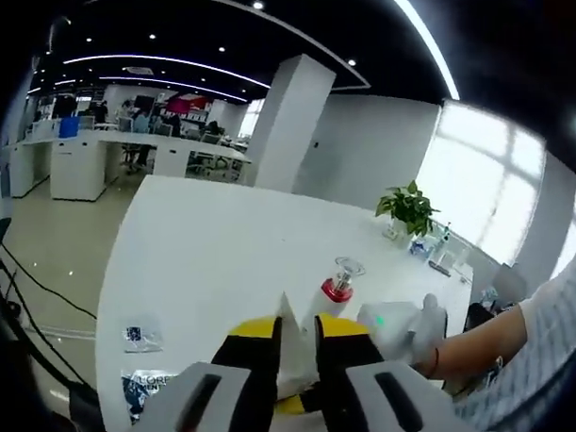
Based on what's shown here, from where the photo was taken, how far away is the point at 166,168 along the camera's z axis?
1.823 metres

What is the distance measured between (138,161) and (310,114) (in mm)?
3061

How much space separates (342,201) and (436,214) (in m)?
1.458

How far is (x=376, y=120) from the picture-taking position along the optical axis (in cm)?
261.6

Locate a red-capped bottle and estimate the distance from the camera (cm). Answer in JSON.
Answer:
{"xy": [335, 290], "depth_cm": 24.1}

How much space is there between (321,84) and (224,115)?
12.518 ft

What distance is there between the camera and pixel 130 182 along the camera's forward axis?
7.496 feet

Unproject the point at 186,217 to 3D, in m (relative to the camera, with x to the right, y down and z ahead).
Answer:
(-0.310, 0.002, 0.550)

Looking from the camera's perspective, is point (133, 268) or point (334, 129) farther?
point (334, 129)

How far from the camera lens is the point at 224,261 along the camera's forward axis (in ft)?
1.403

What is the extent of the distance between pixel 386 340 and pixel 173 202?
70.1cm

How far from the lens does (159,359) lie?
0.169m

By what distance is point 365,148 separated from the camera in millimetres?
2761

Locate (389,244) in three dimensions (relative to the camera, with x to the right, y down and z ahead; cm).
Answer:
(54.6, 15.1, 96.1)

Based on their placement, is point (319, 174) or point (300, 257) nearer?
point (300, 257)

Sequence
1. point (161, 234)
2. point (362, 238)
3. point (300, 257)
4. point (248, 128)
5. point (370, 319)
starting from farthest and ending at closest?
point (248, 128) → point (362, 238) → point (300, 257) → point (161, 234) → point (370, 319)

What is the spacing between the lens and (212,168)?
12.545 feet

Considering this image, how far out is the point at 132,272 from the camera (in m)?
0.281
